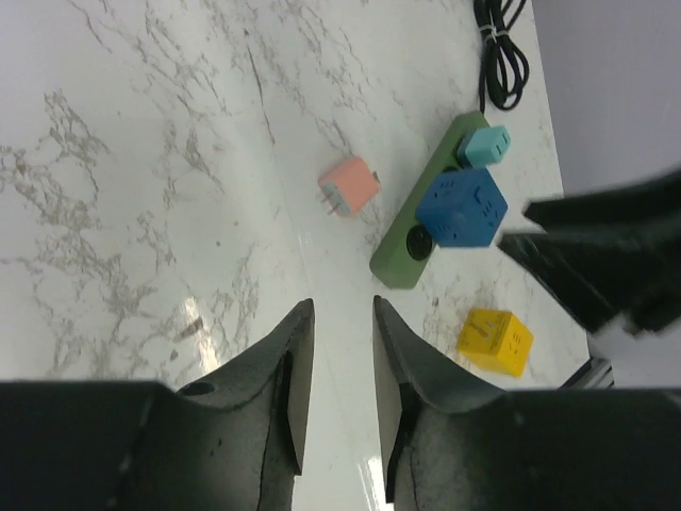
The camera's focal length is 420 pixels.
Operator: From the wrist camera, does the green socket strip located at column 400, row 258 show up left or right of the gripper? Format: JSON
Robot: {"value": "right"}
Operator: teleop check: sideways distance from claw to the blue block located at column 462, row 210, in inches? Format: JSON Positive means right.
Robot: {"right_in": 4.3}
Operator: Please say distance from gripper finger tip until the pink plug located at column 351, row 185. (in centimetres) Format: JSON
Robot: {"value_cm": 25.3}
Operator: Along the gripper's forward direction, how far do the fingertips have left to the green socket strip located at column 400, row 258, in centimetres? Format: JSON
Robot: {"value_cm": 18.6}
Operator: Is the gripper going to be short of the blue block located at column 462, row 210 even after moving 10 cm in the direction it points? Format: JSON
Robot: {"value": true}
